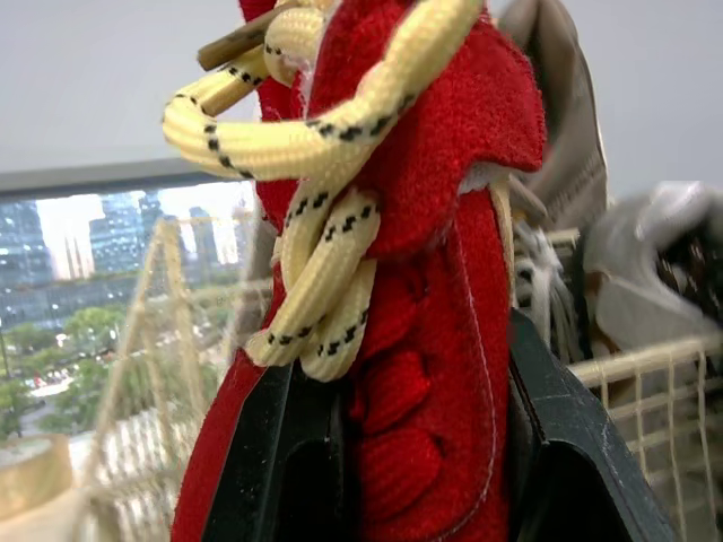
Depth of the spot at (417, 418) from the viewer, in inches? 2.5 in.
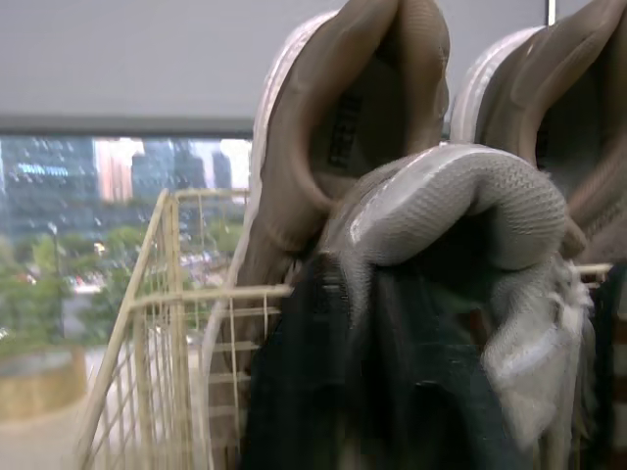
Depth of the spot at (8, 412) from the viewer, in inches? 13.8 in.
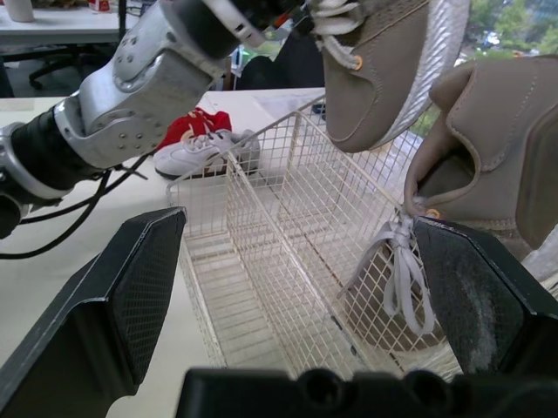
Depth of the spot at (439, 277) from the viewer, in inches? 3.4 in.
